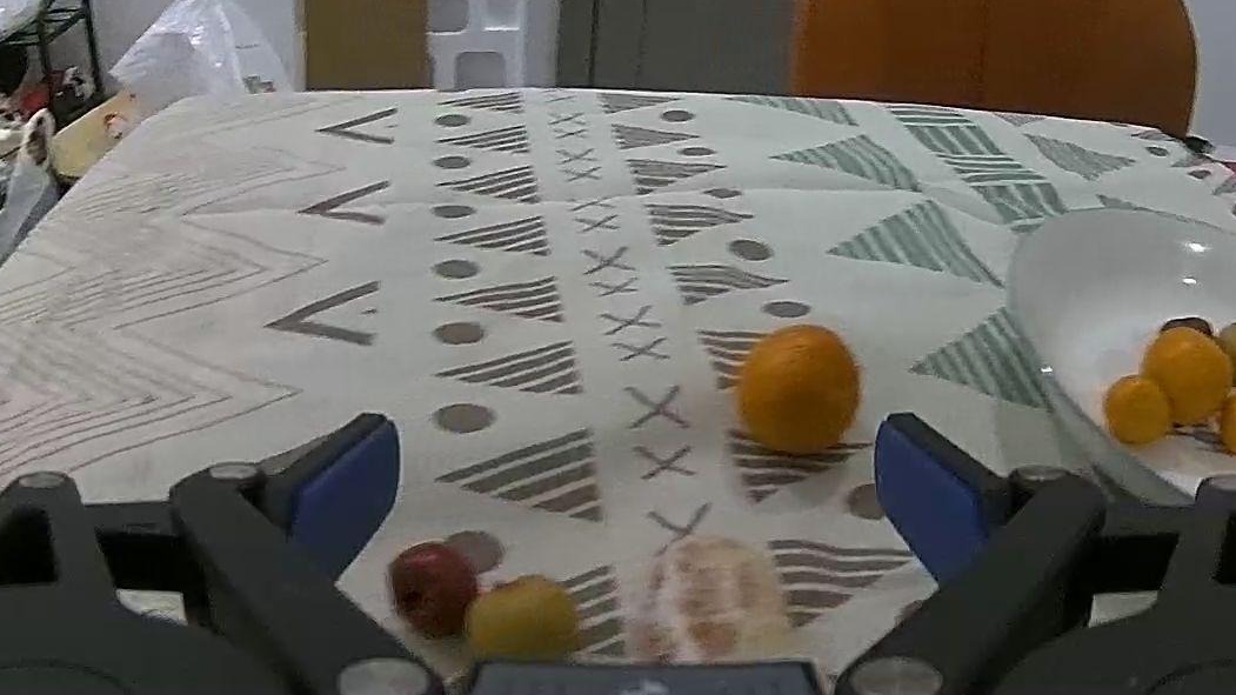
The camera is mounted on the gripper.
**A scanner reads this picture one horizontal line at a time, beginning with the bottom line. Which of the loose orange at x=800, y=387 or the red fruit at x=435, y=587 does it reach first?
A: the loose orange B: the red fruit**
B

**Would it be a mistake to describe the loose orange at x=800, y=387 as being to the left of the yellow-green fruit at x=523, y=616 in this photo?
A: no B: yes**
B

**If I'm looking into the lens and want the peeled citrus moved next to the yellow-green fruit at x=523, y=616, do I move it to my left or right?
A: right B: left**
A

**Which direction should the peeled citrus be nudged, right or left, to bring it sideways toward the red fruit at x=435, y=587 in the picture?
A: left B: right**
A

